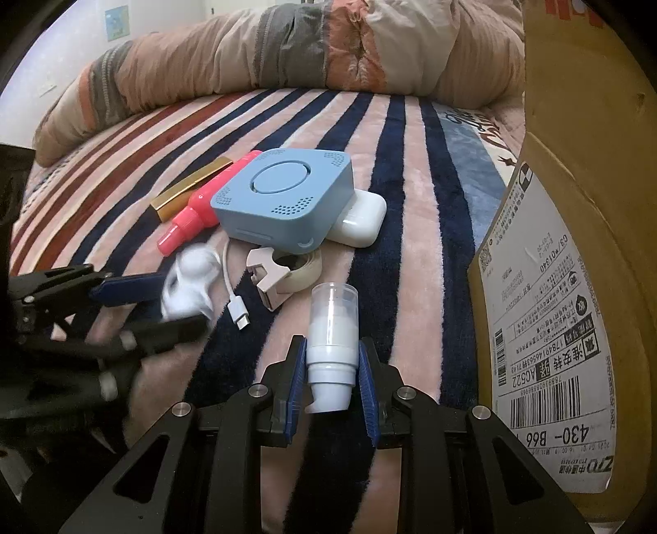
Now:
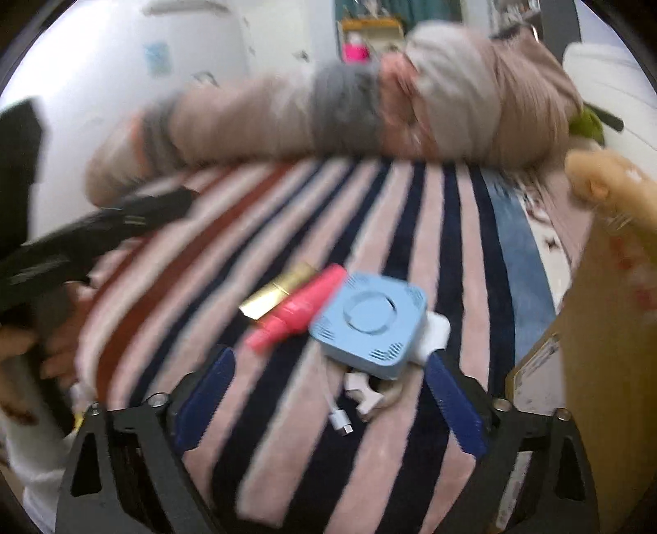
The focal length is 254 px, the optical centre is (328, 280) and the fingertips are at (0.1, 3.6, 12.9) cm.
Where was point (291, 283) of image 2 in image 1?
[206, 174]
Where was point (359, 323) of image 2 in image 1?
[264, 186]
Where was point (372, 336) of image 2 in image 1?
[277, 194]
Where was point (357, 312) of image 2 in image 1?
[263, 177]
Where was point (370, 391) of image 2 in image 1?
[275, 265]
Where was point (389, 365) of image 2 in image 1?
[296, 219]
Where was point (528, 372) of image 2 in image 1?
[497, 237]
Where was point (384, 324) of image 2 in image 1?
[293, 184]
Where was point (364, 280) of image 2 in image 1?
[278, 153]
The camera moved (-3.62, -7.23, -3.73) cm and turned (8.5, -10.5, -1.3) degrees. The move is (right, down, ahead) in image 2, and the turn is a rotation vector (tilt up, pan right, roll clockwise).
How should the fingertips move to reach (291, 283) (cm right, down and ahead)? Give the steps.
In image 1: (206, 174)
Lens distortion: too large to triangulate
Depth ~ 27.0 cm
Right of the camera = (x - centre x) * depth / focal length = (291 - 328) * 27.0 / 254 = -3.9 cm
Down from the camera = (y - centre y) * depth / focal length = (283 - 280) * 27.0 / 254 = 0.3 cm
Offset = (right, down, depth) - fingertips = (-3.9, 0.3, 27.0) - (0.1, 3.6, 12.9) = (-4.0, -3.3, 14.1) cm
Between the fingers? no
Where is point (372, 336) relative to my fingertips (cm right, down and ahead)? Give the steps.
In image 1: (277, 194)
Lens distortion: small
Corrected for the turn = (277, 194) rotated by (-8.5, 10.5, 1.3) degrees = (327, 235)
Parallax in y = 235 - 336 = -101 px
Pixels from centre = 235 - 280 = -45 px
Depth = (focal length * move down - pixels from centre * move ahead) / parallax = (254 * (-7.23) - (-45) * (-3.73)) / (-101) = (-1836.42 - 167.85) / (-101) = -2004.27 / (-101) = 19.8 cm
Right of the camera ~ 3.6 cm
Down from the camera ~ 4.5 cm
Offset = (right, down, depth) - fingertips = (3.6, 4.5, 19.8) - (0.1, 3.6, 12.9) = (3.5, 0.9, 6.9) cm
Between the fingers? no
